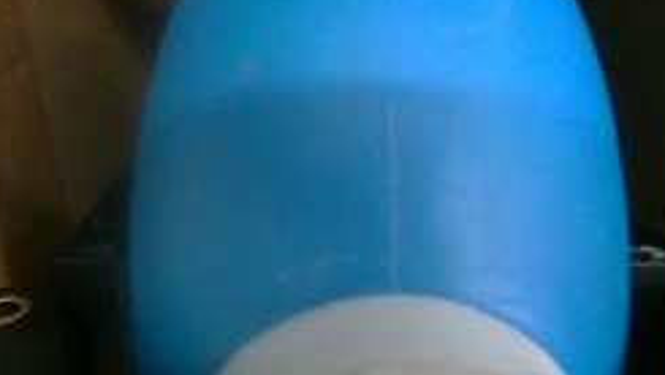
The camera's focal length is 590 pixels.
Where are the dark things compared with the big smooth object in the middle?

Behind it, on both sides

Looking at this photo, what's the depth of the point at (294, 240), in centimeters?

6.8 centimetres

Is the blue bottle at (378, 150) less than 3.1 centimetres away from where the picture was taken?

no

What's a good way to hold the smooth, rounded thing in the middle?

Gently, by both curved sides

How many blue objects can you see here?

There is one blue object.

